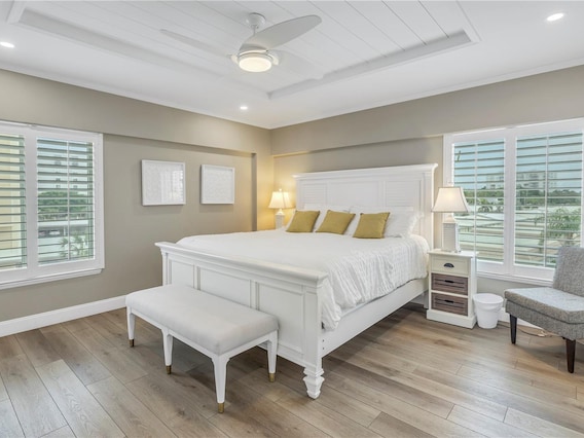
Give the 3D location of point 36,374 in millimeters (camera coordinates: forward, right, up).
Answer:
(2492, -1934, -1179)

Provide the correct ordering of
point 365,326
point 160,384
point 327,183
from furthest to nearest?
point 327,183 > point 365,326 > point 160,384

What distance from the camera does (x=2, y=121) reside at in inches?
124

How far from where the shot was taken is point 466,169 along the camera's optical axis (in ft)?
12.6

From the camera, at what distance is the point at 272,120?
531 cm

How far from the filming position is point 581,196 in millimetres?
3161

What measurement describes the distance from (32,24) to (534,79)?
14.6ft

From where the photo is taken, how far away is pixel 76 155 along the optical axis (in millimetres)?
3648

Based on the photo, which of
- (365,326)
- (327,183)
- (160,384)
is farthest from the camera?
(327,183)

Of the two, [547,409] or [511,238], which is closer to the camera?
[547,409]

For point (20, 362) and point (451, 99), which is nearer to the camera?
point (20, 362)

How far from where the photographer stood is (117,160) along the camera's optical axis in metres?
3.99

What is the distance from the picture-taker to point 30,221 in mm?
3316

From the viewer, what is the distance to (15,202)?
324 cm

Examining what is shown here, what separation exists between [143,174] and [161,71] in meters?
1.38

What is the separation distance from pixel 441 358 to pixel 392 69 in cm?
270

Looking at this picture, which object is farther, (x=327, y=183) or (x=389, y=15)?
(x=327, y=183)

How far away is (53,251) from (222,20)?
114 inches

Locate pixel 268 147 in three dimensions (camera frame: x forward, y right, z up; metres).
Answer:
(5.79, -0.40, 1.25)

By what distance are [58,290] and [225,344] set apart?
8.62 ft

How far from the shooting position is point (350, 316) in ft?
8.42

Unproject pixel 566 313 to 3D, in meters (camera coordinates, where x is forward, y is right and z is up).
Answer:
(2.51, 2.07, -0.71)

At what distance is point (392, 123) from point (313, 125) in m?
1.32
